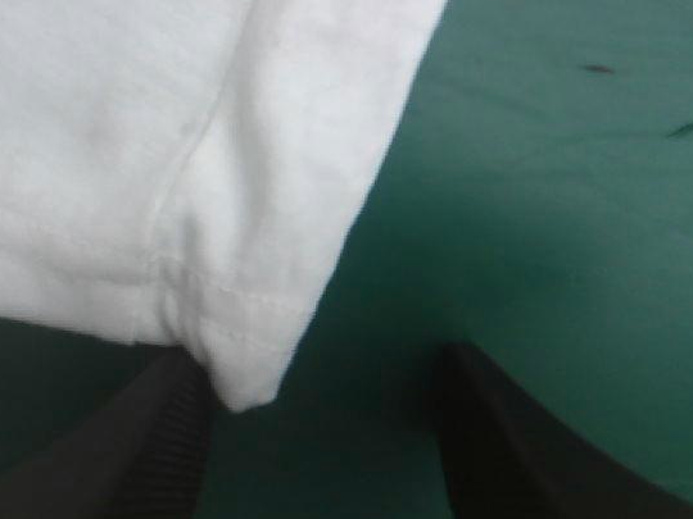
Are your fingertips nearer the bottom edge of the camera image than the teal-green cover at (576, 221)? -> yes
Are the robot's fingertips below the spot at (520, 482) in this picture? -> no
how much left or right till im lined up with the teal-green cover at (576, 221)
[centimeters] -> right by 4.3
